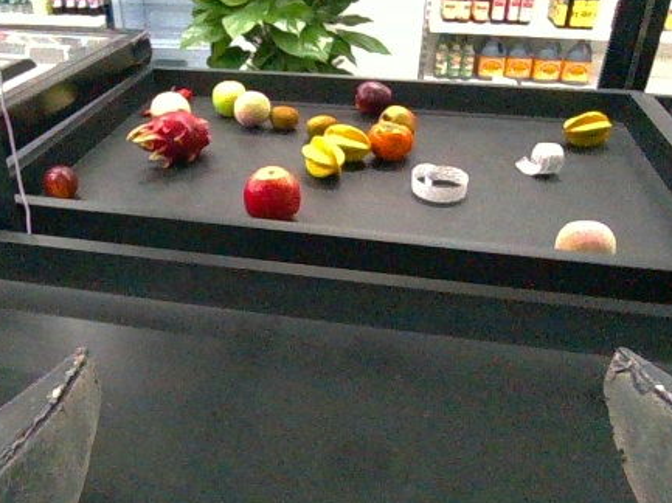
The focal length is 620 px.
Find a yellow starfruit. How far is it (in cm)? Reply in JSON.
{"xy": [336, 152], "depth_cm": 116.6}
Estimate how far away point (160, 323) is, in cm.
80.3
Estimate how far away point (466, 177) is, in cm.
112.8
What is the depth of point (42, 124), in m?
1.21
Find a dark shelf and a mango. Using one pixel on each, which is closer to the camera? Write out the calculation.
Dark shelf: at (475, 225), depth ≈ 102.1 cm
Mango: at (587, 129), depth ≈ 128.9 cm
Depths: 102.1 < 128.9
Closer: dark shelf
